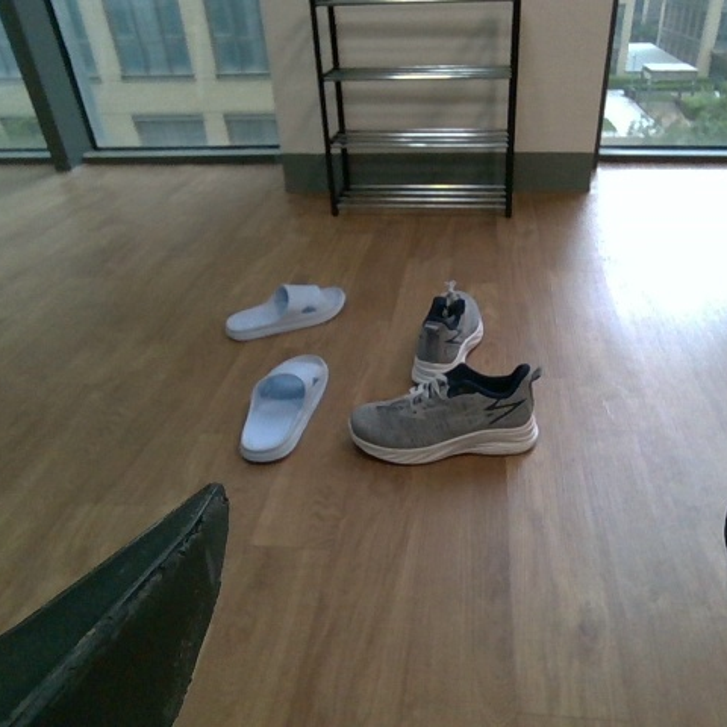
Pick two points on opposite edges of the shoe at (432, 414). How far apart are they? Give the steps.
Physical size ≈ 25.1 cm
Opposite edges: (351, 423), (532, 404)
Size in pixels = sqrt((532 - 351)^2 + (423 - 404)^2) = 182 px
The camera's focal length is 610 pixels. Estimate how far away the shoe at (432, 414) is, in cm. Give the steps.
Distance = focal length * physical size / size in pixels = 610 * 25.1 / 182 = 84.1 cm
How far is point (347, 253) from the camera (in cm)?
143.6
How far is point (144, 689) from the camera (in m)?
0.076
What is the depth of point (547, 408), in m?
0.920
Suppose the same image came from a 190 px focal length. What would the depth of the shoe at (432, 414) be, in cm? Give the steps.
Distance = focal length * physical size / size in pixels = 190 * 25.1 / 182 = 26.2 cm
